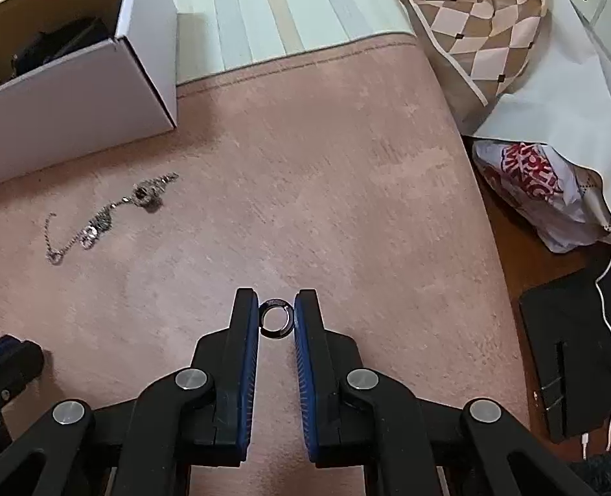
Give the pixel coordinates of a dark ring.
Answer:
[276, 317]

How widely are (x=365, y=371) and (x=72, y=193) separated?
0.192 meters

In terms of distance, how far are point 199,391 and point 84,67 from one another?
0.499 ft

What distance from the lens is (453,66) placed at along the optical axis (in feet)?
1.767

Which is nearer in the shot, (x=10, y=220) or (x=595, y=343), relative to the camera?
(x=10, y=220)

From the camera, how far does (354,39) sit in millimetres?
218

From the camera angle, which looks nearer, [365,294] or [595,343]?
[365,294]

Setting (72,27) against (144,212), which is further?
(72,27)

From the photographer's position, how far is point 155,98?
180mm

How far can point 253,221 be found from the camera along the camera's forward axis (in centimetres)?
18.2

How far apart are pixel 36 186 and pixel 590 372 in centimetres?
72.8

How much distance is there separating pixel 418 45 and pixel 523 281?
1.654 ft

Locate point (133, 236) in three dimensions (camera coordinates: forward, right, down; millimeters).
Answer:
(185, -85, -5)

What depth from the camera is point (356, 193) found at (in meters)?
0.183

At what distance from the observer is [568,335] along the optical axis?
0.528 meters

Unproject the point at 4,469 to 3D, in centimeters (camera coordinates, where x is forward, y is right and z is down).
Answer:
(4.8, -5.2, 4.3)

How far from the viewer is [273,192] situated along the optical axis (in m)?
0.187

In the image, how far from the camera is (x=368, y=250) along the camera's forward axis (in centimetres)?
17.3
